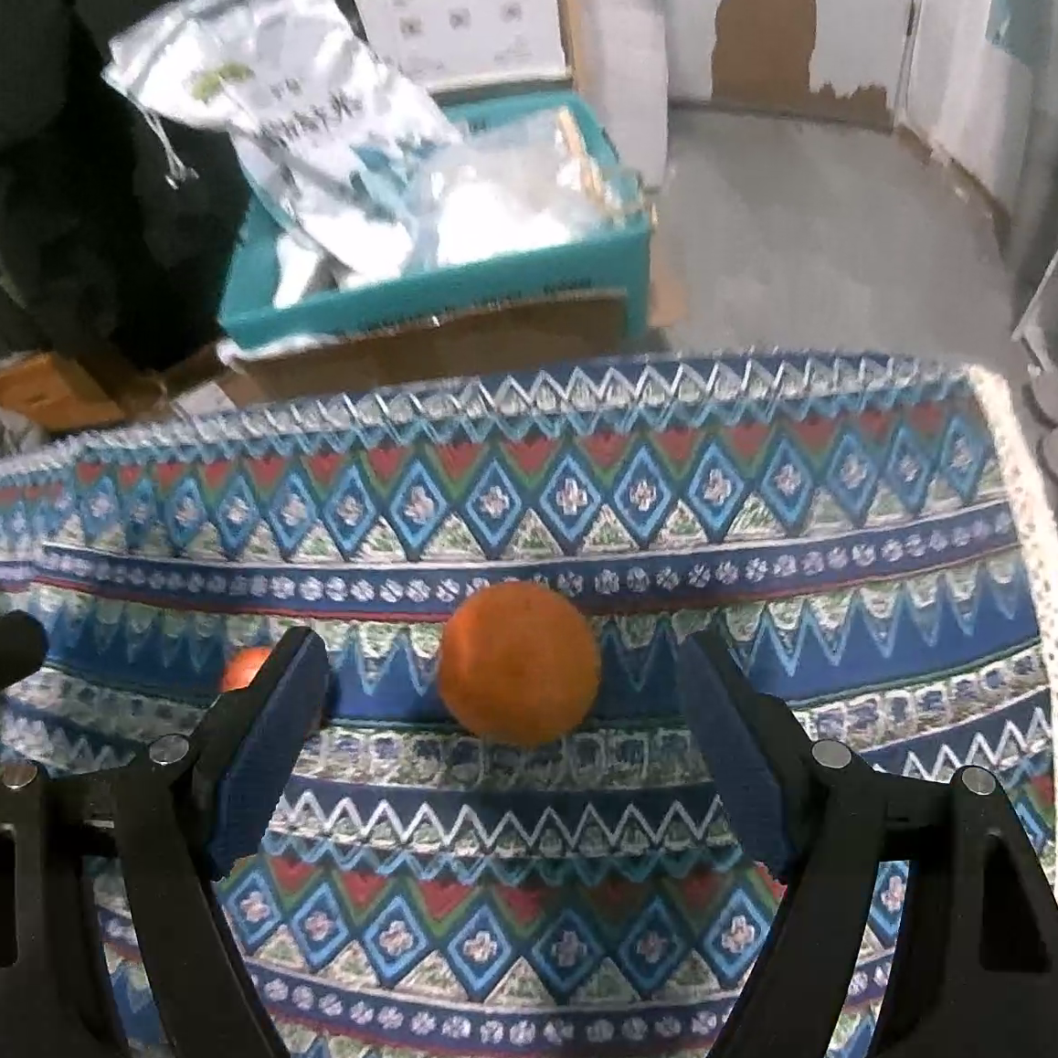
**Question:** Quick check: width of the larger orange at x=516, y=655? Answer in centimeters.
**Answer:** A grasp on the larger orange at x=516, y=655 requires a jaw opening of about 6.1 centimeters.

**Question:** hey which is further back, the teal box or the larger orange at x=516, y=655
**Answer:** Between the teal box and the larger orange at x=516, y=655, the object deeper in the scene is the teal box.

**Question:** Checking: how far is the teal box at x=613, y=259 from the larger orange at x=516, y=655? Answer in centimeters.
**Answer:** Between the teal box at x=613, y=259 and the larger orange at x=516, y=655, the distance is 31.8 centimeters.

